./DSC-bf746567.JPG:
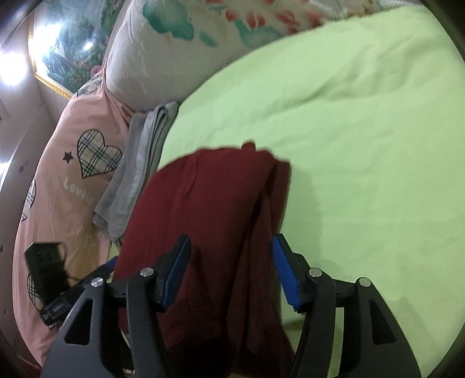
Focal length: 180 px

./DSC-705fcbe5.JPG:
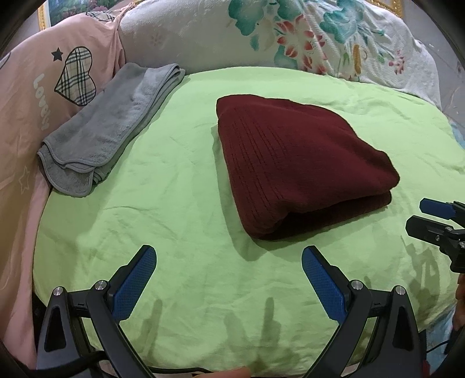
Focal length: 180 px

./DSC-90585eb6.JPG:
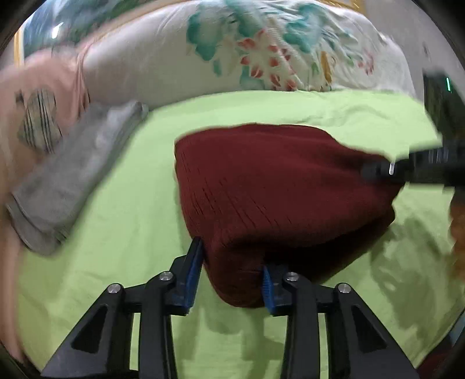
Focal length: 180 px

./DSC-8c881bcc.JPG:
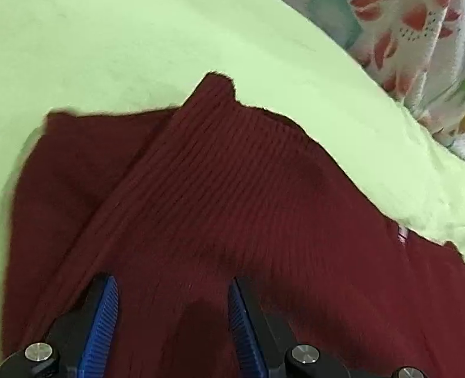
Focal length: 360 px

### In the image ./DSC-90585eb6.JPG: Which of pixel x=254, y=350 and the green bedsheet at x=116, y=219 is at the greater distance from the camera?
the green bedsheet at x=116, y=219

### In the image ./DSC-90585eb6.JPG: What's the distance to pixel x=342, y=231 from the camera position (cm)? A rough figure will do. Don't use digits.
eleven centimetres

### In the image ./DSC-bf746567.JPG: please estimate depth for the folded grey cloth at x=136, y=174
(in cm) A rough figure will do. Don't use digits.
forty-eight centimetres

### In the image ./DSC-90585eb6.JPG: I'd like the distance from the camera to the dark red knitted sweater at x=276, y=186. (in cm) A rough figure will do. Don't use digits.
twelve centimetres

